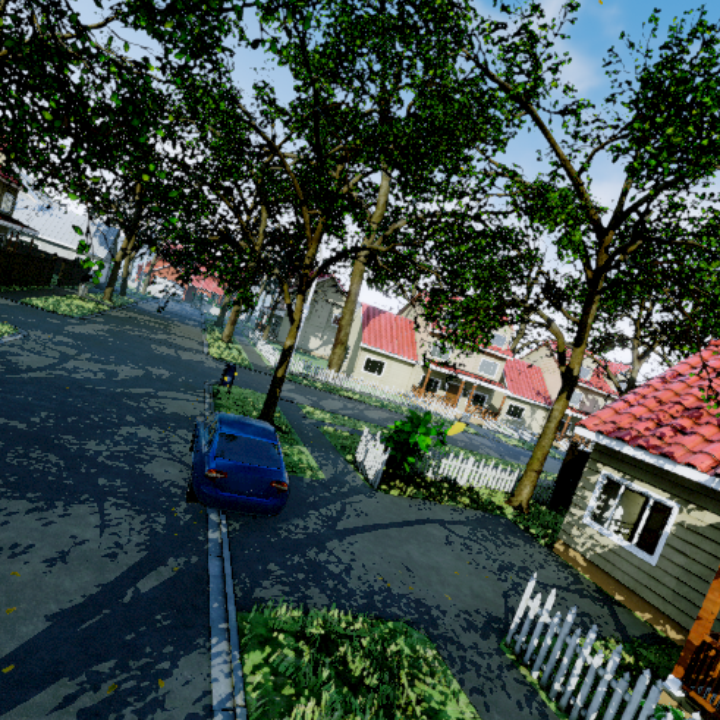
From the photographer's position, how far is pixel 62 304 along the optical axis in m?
27.2

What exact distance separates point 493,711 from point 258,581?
345 centimetres

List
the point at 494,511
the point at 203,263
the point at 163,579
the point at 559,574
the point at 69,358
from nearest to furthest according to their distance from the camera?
the point at 163,579 < the point at 559,574 < the point at 203,263 < the point at 494,511 < the point at 69,358

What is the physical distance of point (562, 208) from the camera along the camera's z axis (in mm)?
12198

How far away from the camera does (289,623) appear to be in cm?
575

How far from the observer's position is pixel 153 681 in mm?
4411

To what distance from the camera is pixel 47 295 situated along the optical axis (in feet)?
96.7

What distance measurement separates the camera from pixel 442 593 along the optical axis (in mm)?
8015

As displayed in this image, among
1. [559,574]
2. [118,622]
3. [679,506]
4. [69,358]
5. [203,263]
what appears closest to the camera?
[118,622]

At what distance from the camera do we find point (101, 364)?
16.6 m

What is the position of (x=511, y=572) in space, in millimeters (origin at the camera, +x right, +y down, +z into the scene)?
(3150, 4487, 9743)

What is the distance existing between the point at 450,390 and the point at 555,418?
2660 centimetres

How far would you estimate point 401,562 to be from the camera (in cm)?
866

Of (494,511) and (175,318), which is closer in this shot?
(494,511)

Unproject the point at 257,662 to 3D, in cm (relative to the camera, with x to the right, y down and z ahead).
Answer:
(-118, 346, 514)

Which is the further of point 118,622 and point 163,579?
point 163,579

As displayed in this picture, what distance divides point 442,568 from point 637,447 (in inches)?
205

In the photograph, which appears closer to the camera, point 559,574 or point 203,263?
point 559,574

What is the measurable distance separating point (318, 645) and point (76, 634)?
275 centimetres

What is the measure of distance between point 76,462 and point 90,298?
3265 centimetres

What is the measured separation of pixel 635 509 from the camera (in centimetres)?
1168

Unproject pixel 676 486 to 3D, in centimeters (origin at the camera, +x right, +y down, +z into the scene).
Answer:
(663, 269, 999)

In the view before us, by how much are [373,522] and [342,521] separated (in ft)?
2.74
